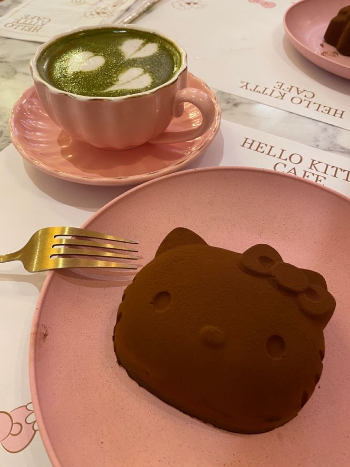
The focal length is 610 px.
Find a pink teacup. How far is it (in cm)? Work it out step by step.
Position in the image: (124, 109)
Edges: (41, 102), (214, 113)
Span in the image = sqrt((214 - 41)^2 + (113 - 102)^2) = 173 px
Actual span: about 11.7 cm
Distance from the camera = focal length * actual span / span in the image = 610 * 11.7 / 173 = 41.3 cm
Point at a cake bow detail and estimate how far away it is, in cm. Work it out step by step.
Position in the image: (290, 281)
Edges: (246, 250), (334, 310)
Span in the image = sqrt((334 - 246)^2 + (310 - 250)^2) = 107 px
Actual span: about 5.7 cm
Distance from the camera = focal length * actual span / span in the image = 610 * 5.7 / 107 = 32.5 cm
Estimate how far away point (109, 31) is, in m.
0.467
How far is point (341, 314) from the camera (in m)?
0.349
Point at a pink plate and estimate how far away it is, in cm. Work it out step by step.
Position in the image: (103, 161)
Edges: (12, 142), (205, 148)
Span in the image = sqrt((205 - 12)^2 + (148 - 142)^2) = 193 px
Actual span: about 14.1 cm
Distance from the camera = focal length * actual span / span in the image = 610 * 14.1 / 193 = 44.6 cm
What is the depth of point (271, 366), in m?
0.304
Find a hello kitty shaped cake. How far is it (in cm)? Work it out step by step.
Position in the image: (225, 332)
Edges: (122, 298), (320, 364)
Span in the image = sqrt((320 - 122)^2 + (364 - 298)^2) = 209 px
Actual span: about 10.8 cm
Distance from the camera = focal length * actual span / span in the image = 610 * 10.8 / 209 = 31.5 cm
